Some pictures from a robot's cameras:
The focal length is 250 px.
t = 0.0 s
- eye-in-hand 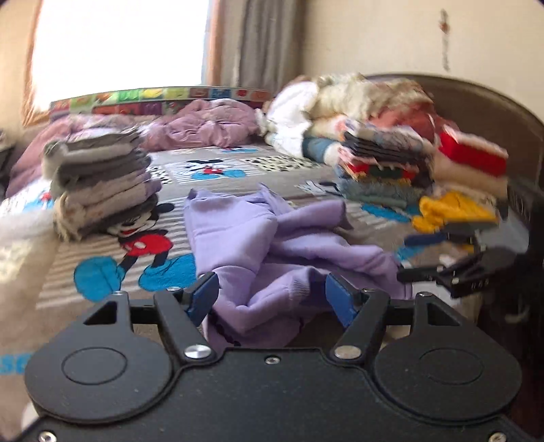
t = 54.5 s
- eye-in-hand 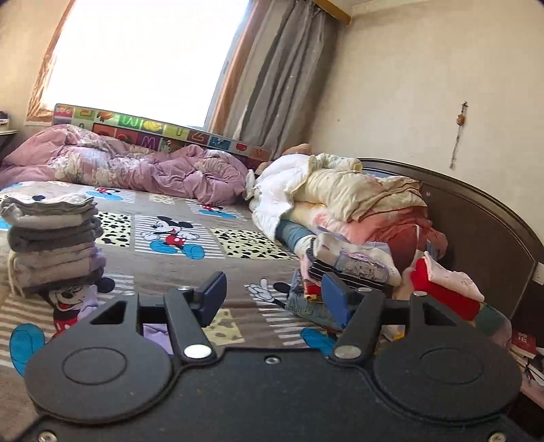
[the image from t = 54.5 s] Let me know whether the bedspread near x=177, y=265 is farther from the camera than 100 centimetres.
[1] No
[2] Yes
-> 1
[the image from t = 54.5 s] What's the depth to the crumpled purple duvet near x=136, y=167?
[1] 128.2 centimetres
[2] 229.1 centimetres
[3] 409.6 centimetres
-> 1
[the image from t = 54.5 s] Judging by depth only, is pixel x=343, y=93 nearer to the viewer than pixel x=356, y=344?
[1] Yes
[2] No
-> 2
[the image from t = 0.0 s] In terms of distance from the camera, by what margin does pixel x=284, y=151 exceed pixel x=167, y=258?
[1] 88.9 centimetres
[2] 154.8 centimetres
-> 1
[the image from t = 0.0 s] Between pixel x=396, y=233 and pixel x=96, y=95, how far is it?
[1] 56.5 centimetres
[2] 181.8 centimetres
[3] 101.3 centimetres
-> 2
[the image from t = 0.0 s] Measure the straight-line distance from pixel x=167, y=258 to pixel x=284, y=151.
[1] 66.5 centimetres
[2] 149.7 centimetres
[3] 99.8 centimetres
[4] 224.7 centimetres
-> 3
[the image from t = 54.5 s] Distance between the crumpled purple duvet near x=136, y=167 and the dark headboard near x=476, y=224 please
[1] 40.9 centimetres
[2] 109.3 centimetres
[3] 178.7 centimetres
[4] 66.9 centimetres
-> 3
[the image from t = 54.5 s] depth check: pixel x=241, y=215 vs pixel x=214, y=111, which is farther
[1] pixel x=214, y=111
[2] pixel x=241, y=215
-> 1
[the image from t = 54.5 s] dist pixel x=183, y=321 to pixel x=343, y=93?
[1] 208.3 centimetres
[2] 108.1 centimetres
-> 1
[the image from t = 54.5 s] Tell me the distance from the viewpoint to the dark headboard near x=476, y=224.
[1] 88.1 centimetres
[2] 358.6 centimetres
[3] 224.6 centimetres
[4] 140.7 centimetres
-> 1
